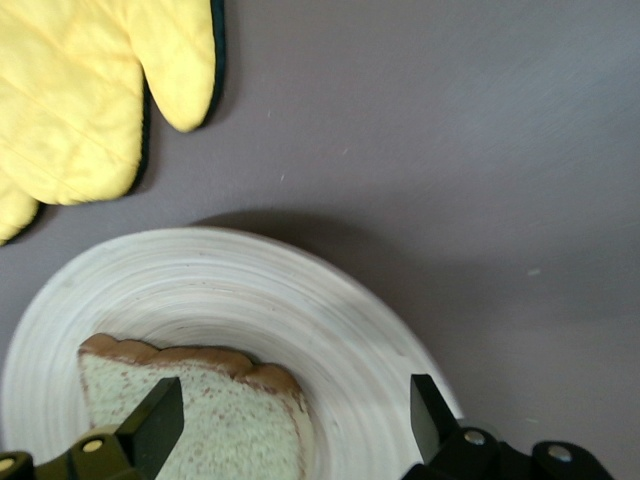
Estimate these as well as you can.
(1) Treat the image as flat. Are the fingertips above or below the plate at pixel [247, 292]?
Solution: Below.
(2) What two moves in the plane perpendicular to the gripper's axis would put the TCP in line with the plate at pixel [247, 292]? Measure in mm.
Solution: Left: 28 mm, then up: 28 mm.
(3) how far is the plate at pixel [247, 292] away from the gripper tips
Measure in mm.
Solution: Approximately 59 mm.
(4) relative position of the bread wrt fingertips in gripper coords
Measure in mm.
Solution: Left: 30 mm, then down: 47 mm, then forward: 45 mm.
